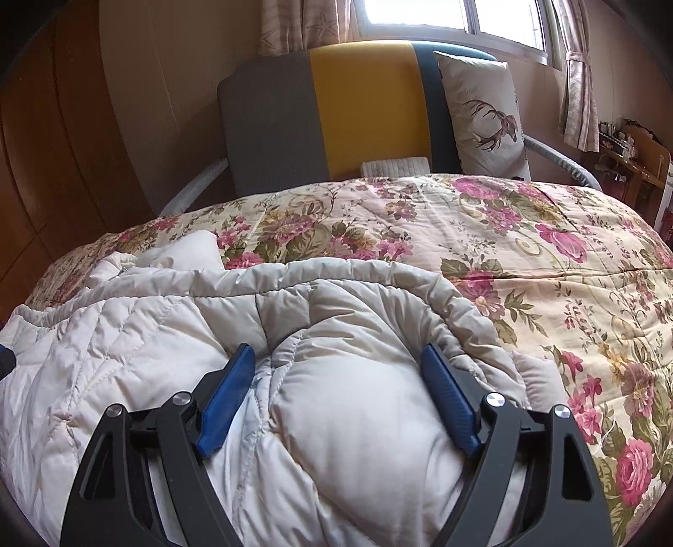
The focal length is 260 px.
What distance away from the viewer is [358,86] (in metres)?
0.71

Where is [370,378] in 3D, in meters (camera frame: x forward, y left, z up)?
(0.096, -0.013, -0.038)

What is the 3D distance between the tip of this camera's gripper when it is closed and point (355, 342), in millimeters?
20

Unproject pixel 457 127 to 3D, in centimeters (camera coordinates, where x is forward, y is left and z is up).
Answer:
(69.8, -41.5, 52.9)

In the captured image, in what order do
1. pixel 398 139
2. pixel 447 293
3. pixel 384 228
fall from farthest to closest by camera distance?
pixel 398 139
pixel 384 228
pixel 447 293

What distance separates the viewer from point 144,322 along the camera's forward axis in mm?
114

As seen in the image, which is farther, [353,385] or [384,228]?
[384,228]

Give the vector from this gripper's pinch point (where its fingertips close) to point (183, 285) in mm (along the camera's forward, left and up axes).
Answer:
(5, 91, 35)

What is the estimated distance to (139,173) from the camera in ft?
3.77

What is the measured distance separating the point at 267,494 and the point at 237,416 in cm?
3.4

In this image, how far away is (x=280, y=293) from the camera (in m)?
0.13

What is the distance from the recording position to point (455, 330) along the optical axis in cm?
10.9

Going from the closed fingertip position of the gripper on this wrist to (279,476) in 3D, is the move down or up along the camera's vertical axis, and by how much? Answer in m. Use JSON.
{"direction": "down", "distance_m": 0.028}

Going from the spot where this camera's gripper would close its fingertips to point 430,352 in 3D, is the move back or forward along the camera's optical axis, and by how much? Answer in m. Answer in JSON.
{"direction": "back", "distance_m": 0.027}

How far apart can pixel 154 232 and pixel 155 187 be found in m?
1.27

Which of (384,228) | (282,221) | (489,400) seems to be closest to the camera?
(489,400)

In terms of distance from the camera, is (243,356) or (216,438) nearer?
(216,438)

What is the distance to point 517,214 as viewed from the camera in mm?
242

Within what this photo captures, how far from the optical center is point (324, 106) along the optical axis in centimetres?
75.2

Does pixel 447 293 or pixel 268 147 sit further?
pixel 268 147

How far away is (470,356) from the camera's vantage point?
3.99 inches

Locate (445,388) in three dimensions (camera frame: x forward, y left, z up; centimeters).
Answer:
(8.3, -4.0, -3.9)

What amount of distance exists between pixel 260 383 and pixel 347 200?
0.25 meters

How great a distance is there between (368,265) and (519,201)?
0.849 ft

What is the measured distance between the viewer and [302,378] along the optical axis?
100 mm

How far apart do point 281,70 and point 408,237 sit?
0.91m

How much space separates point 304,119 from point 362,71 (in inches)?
10.98
